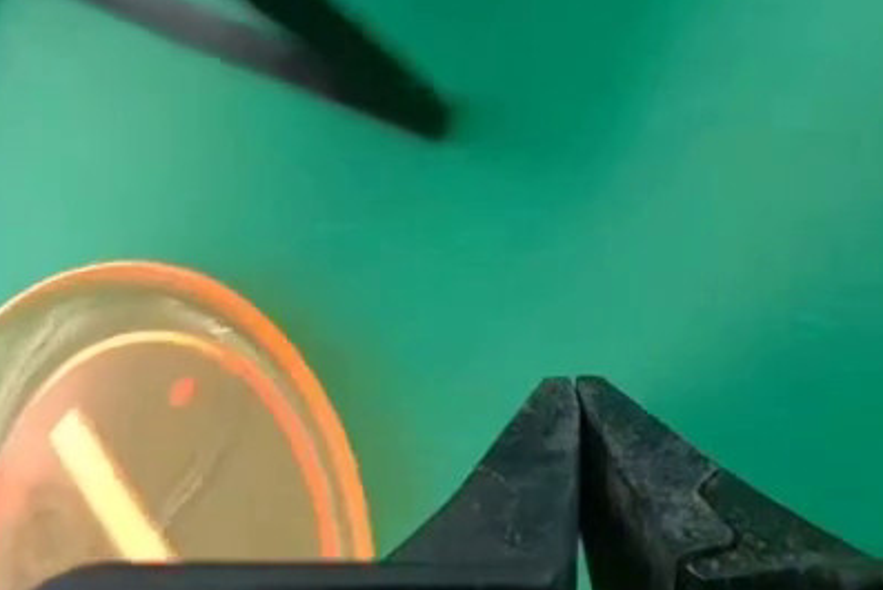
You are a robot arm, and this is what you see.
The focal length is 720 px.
The horizontal offset in the image from the tool tip to the amber plate at (127, 470) is 11.9 centimetres left.
Looking down the gripper's axis, the fingertips are behind the amber plate at (127, 470) by 7.5 centimetres.
In the end effector frame, the vertical misalignment between the approach axis and the amber plate at (127, 470) is 6.3 centimetres down.
